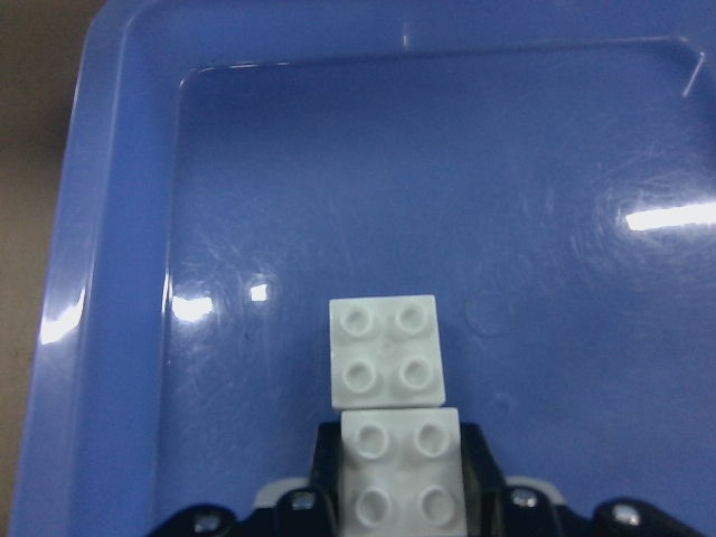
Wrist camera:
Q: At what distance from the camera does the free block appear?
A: I'd estimate 0.152 m.
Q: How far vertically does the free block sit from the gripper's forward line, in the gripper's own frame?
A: Should be 0.034 m up.
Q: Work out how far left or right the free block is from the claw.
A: It's 0.004 m left.
